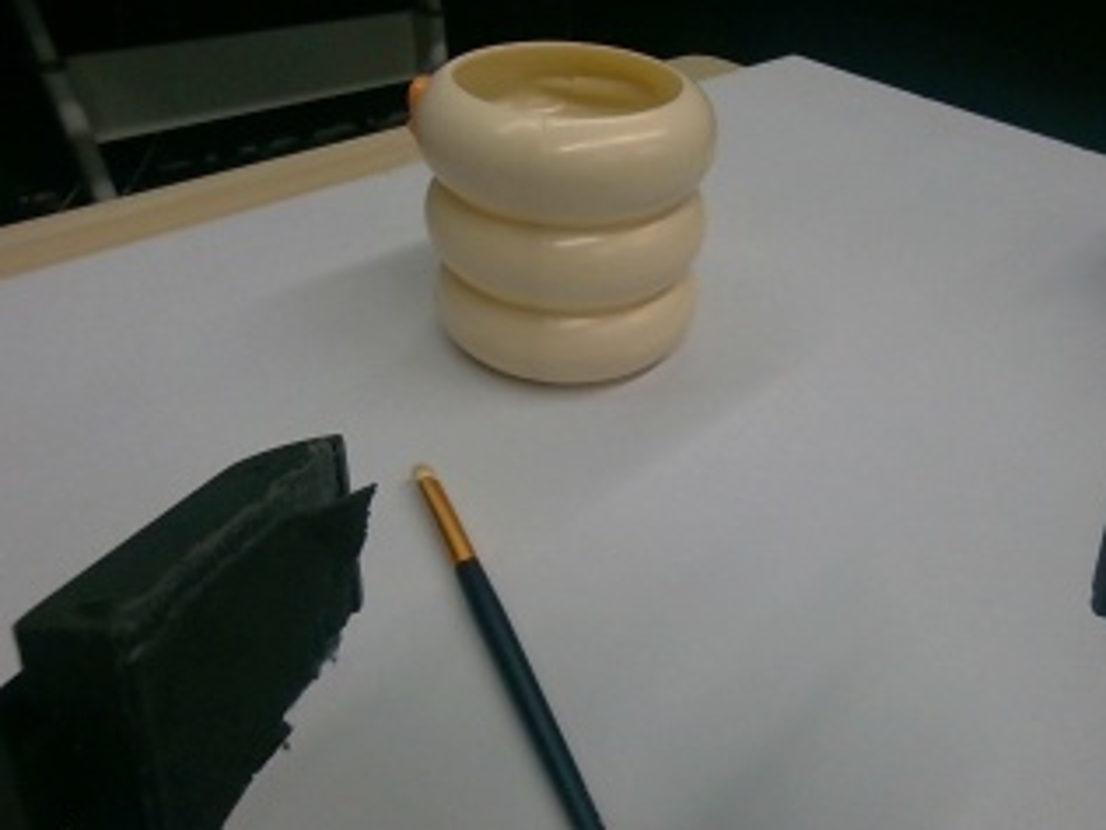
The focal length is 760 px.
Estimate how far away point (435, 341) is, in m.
0.305
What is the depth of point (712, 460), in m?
0.268
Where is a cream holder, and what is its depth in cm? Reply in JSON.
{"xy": [561, 127], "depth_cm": 23.0}
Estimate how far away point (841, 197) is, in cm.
44.1
